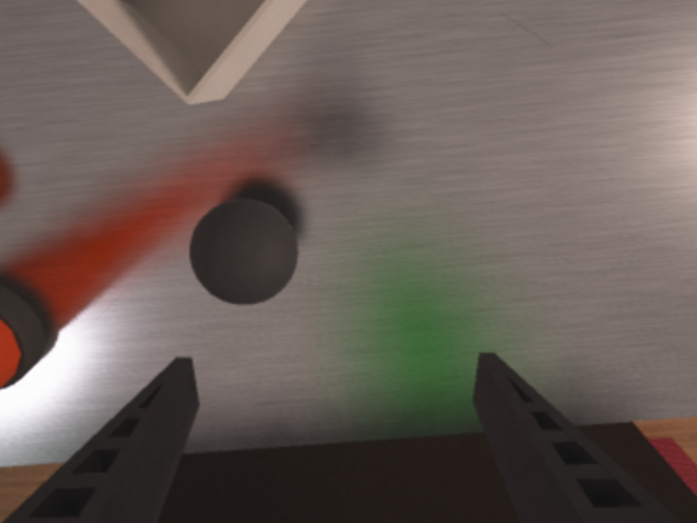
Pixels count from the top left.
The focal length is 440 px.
- Distance of the ball seen at <244, 252> from camera < 10 cm? (Y/N)
- N
- Distance from the spot at pixel <313, 40> to the spot at pixel <459, 381>?
- 27.2 cm
- Depth reading at the spot at pixel <35, 364>?
- 33.5 cm
- Can you tell how far the spot at pixel <348, 457> is from the camera?
- 76.1 cm
- Let me know how far beyond the spot at pixel <313, 40> the spot at pixel <218, 350> sits along the viewing direction.
- 7.9 cm
- Could you check if the spot at pixel <459, 381> is closer to the camera than 20 cm? (Y/N)
- N
- How far off is the spot at pixel <183, 304> from whoever took this picture?
- 32.7 cm
